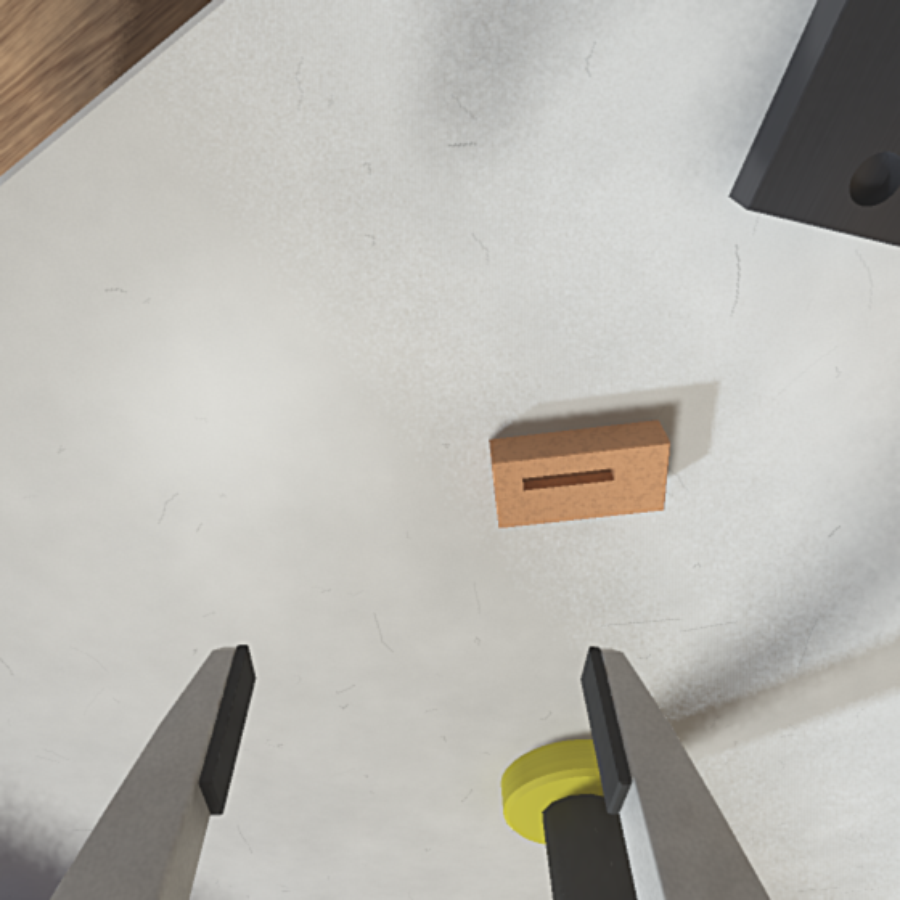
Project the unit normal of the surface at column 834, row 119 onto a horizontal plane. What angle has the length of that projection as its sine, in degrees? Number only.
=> 0
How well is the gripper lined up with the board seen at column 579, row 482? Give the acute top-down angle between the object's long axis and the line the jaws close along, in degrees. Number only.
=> 9
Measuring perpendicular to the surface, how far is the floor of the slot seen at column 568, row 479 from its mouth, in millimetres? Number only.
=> 5
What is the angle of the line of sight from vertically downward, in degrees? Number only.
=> 36
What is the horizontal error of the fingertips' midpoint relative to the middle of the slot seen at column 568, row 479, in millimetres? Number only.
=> 67
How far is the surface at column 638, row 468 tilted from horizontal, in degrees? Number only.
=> 0
